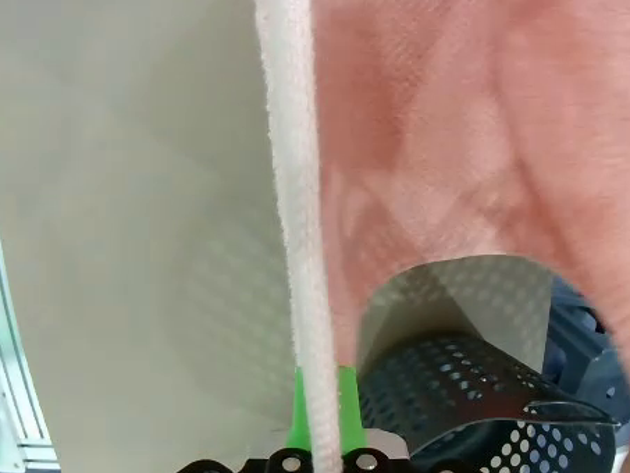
[request] is point <102, 226> further away than 20 cm from cam
[reply] yes
[request] Tell me how far into the scene point <145, 352> sits, measured from the camera. Round it.
[reply] Looks like 50 cm.
[request] What distance is point <35, 266> from the camera at? Round it.
[reply] Looks like 46 cm.
[request] Depth of point <257, 160> from the viewer? Round it.
[reply] I'd say 47 cm.
[request] Quick one: depth of point <252, 49>? Round it.
[reply] Depth: 44 cm.
[request] depth from camera for point <177, 59>
Round it.
[reply] Approximately 44 cm.
